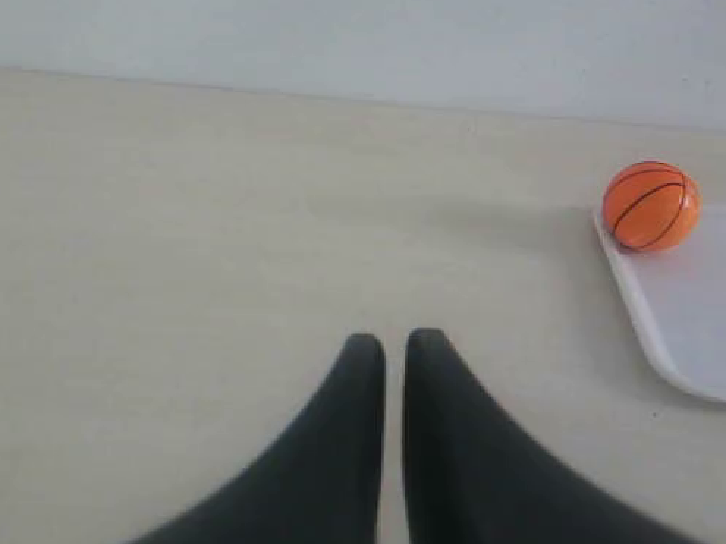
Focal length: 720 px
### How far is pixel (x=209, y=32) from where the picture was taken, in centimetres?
64

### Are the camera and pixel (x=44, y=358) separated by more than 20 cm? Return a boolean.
true

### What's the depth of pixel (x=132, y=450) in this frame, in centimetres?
34

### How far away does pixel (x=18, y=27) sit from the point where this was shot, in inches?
26

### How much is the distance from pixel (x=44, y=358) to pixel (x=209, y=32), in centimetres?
36

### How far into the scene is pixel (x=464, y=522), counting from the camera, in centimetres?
6

